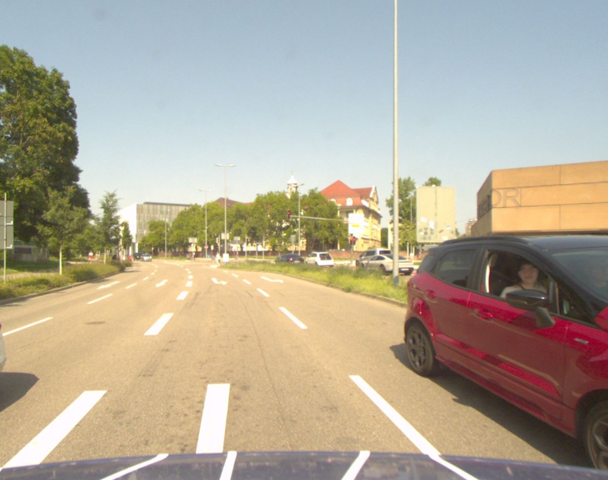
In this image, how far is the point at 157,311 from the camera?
1099 cm

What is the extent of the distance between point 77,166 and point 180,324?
29.2 metres

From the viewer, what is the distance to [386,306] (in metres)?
11.6

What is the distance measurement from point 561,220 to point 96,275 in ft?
106

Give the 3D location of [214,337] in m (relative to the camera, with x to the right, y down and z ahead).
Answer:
(-1.82, 1.92, 7.41)

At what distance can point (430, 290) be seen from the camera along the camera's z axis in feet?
15.8

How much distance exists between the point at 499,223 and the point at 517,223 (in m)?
1.09

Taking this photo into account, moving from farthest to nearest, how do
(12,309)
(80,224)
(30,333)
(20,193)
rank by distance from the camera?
1. (20,193)
2. (80,224)
3. (12,309)
4. (30,333)

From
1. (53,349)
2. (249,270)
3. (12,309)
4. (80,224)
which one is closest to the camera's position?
(53,349)

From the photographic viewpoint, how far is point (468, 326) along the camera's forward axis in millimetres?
3861

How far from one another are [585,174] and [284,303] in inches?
1095

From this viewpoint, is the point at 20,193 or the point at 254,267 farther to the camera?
the point at 254,267

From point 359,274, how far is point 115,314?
30.1 feet

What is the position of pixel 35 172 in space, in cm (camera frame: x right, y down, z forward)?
(-1935, -488, 2521)

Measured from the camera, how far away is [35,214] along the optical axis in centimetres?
2897

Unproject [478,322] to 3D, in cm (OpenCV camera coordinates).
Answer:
(146, 73, 376)

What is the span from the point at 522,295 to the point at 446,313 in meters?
0.66

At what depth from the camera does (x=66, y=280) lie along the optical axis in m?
17.5

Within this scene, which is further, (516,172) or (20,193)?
(516,172)

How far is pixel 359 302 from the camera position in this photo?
41.1 feet

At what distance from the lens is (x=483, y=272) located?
13.1ft

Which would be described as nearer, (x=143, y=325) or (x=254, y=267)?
(x=143, y=325)

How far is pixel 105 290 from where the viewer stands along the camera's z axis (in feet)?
55.8
